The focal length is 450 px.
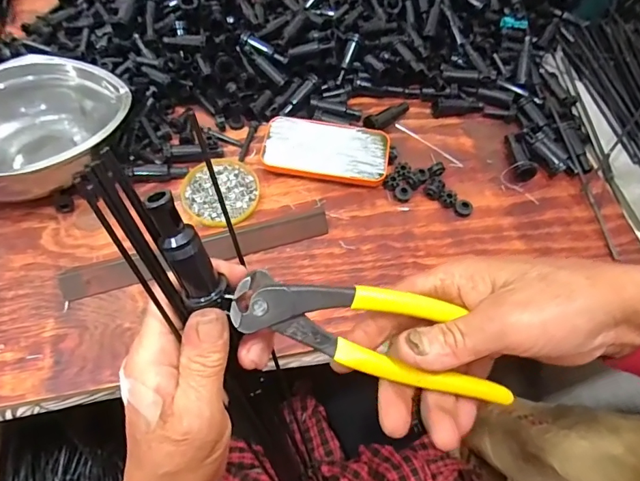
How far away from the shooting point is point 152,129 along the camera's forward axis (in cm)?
52.6

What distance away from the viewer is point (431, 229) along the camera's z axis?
0.491 metres

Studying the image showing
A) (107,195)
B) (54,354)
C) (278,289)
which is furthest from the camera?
(54,354)

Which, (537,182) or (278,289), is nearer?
(278,289)

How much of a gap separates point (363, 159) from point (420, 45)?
210mm

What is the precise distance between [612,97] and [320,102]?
0.404 m

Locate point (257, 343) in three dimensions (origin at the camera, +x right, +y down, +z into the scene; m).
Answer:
(-0.036, 0.059, 0.257)

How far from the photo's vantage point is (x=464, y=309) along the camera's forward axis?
0.788 feet

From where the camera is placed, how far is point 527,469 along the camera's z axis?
785 millimetres

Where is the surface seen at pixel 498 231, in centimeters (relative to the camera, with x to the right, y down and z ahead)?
(20.0, -1.0, 50.4)

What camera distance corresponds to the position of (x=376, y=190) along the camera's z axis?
0.521 meters

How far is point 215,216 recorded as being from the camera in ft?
1.602

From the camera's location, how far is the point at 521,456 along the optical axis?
780 mm

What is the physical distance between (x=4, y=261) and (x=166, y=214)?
1.162ft

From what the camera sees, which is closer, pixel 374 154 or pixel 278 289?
pixel 278 289

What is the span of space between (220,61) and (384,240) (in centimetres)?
29.7

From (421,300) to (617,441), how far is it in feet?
2.078

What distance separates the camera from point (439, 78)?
0.580 meters

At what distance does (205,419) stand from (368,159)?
0.369 metres

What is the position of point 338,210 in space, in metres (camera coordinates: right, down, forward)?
(0.020, -0.034, 0.508)

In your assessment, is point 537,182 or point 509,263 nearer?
point 509,263

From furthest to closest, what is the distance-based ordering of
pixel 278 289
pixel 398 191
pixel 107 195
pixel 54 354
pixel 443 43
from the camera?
1. pixel 443 43
2. pixel 398 191
3. pixel 54 354
4. pixel 278 289
5. pixel 107 195

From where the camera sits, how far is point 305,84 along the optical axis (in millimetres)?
565
